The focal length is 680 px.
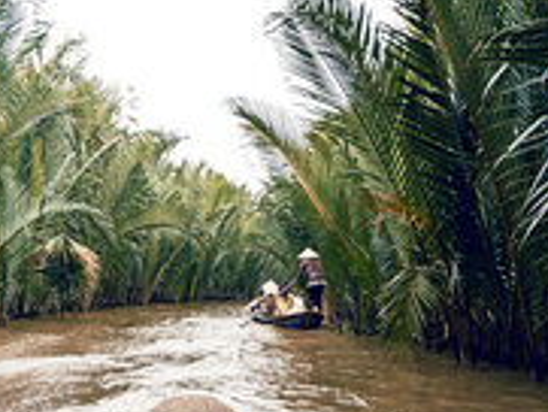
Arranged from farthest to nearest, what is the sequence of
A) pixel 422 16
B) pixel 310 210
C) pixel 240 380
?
pixel 310 210, pixel 240 380, pixel 422 16

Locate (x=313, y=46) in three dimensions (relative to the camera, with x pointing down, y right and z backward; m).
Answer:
(-1.65, 0.29, -7.65)

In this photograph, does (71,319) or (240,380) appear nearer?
(240,380)

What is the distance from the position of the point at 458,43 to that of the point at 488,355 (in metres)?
3.96

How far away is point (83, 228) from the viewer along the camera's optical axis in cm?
1323

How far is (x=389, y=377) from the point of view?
7960 millimetres

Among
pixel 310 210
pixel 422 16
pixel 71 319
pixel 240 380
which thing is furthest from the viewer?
pixel 71 319

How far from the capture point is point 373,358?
9.36 metres

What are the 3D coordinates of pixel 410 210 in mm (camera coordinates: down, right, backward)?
(56, 1173, -7414)

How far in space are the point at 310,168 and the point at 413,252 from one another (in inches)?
61.6

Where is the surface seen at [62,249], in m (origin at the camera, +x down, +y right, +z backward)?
(0.86, -4.11, -12.73)

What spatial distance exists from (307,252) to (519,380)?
18.9 ft

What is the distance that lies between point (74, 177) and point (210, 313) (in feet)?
24.6

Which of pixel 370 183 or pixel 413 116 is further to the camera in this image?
pixel 370 183

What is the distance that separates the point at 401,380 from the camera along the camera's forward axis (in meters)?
7.76

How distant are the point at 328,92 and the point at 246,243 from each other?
12695mm

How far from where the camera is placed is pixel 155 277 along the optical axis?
17.7 m

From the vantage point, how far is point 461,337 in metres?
8.60

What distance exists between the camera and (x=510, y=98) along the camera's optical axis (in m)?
7.35

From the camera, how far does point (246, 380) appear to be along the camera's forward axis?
767cm

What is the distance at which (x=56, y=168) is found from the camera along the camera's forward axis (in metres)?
12.1

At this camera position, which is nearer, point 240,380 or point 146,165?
point 240,380

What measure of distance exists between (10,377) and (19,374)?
0.20m
